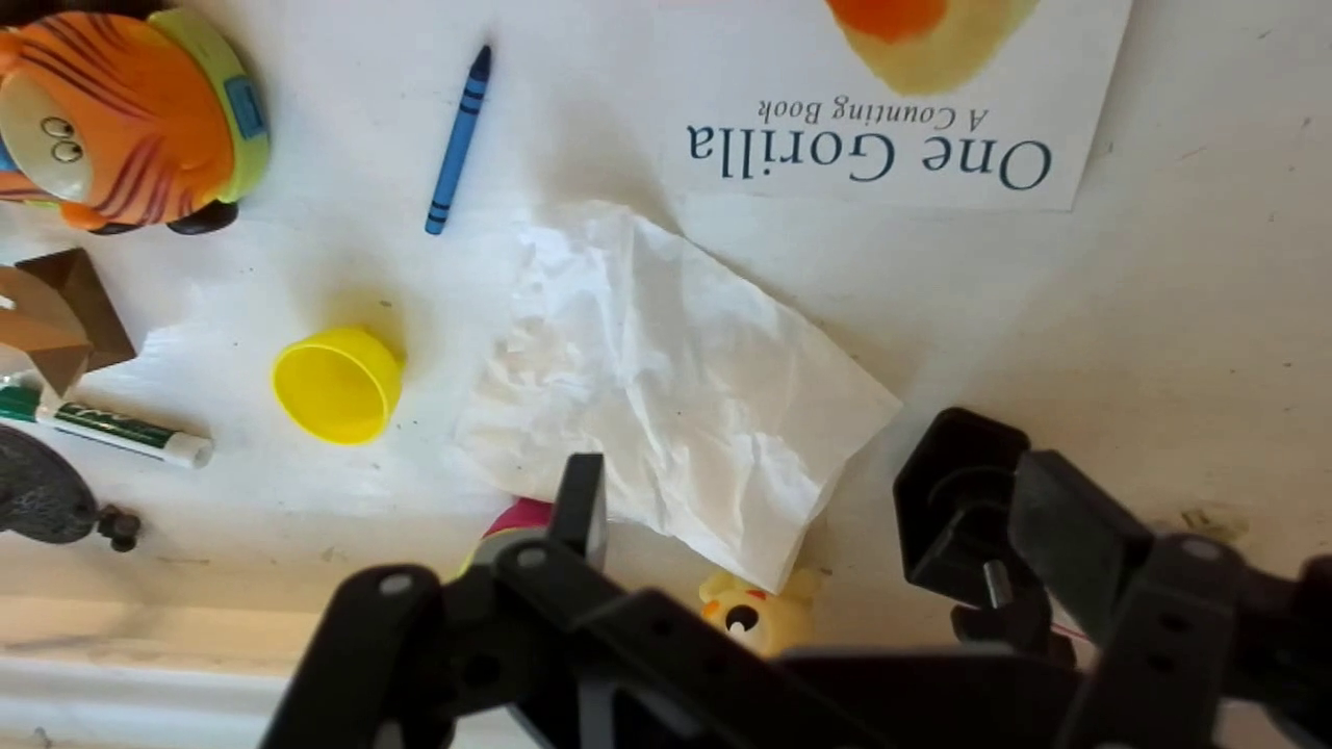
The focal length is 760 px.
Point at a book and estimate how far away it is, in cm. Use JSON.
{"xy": [903, 102], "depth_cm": 27.9}
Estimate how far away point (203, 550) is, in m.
0.495
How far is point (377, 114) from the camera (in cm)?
32.3
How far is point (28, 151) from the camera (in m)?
0.281
